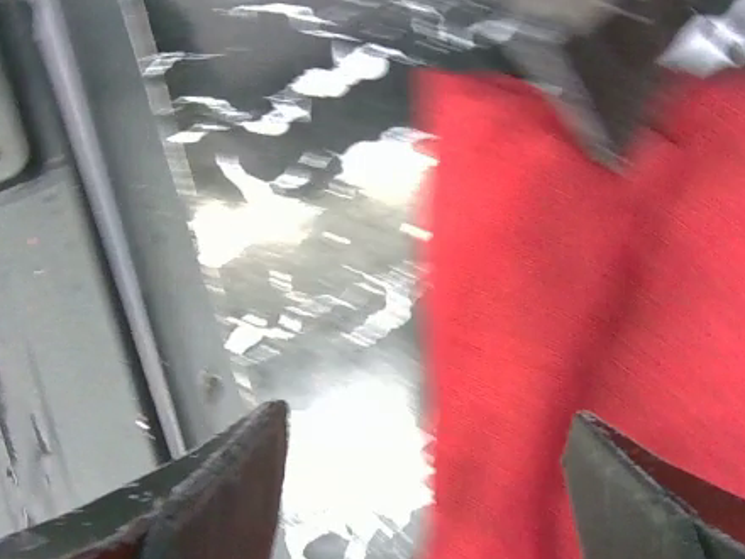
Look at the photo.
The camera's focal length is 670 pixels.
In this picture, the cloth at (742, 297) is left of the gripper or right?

From the hand's current position, the cloth at (742, 297) is to the right.

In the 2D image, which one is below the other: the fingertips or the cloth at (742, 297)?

In the 2D image, the fingertips are below the cloth at (742, 297).

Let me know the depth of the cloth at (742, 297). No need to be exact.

In this image, the depth of the cloth at (742, 297) is roughly 0.23 metres.

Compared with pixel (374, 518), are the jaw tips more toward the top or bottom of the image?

The jaw tips are nearer the top of the image than pixel (374, 518).

